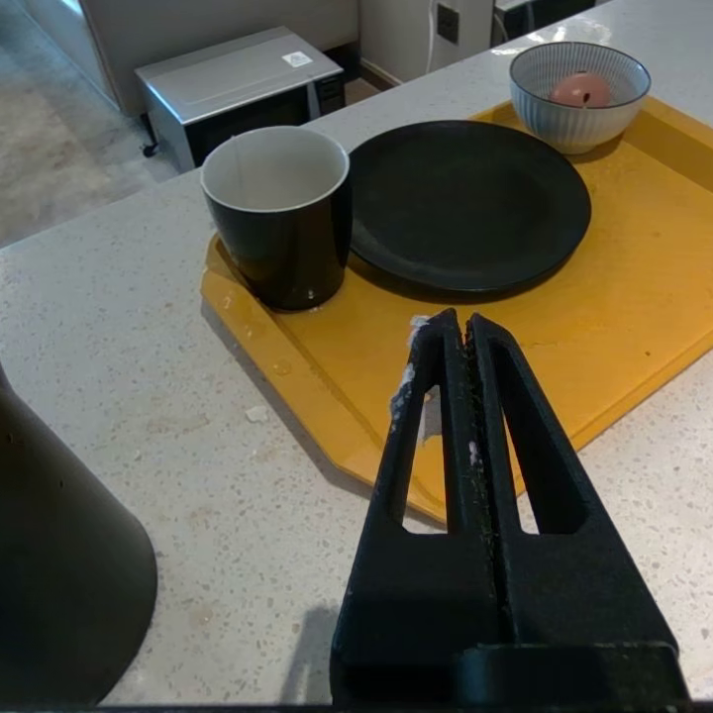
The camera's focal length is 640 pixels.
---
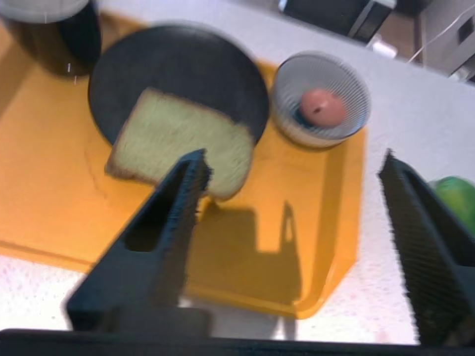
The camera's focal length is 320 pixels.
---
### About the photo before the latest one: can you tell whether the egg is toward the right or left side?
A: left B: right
B: right

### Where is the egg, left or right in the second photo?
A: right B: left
A: right

